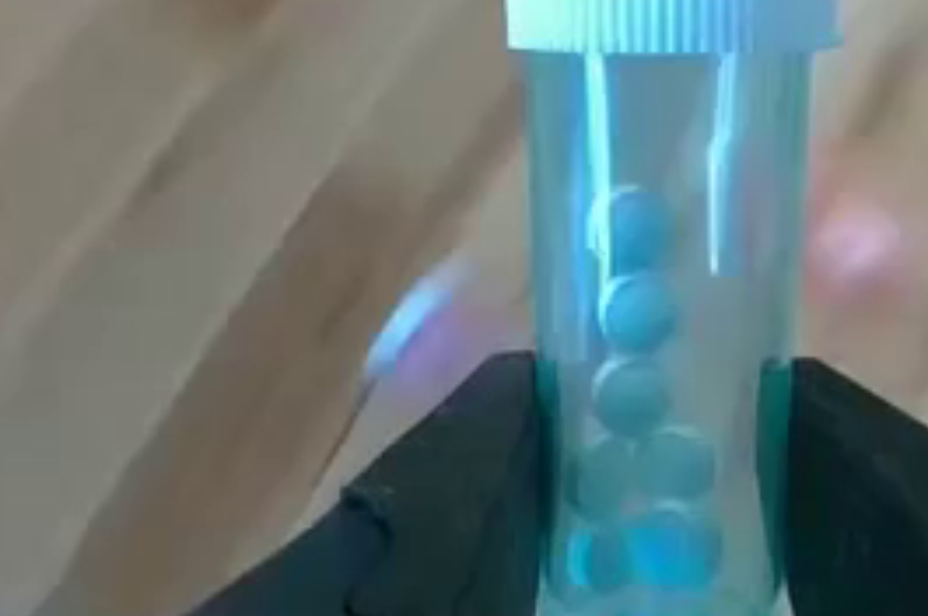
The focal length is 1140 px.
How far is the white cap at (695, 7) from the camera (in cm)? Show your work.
Real size ≈ 2.7 cm
Endpoints: (509, 7), (835, 7)
Size in the image = 835 − 509 = 326 px
Distance from the camera = focal length × real size / size in the image = 1140 × 2.7 / 326 = 9.4 cm
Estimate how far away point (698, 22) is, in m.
0.089
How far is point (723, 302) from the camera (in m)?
0.095
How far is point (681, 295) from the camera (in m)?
0.095
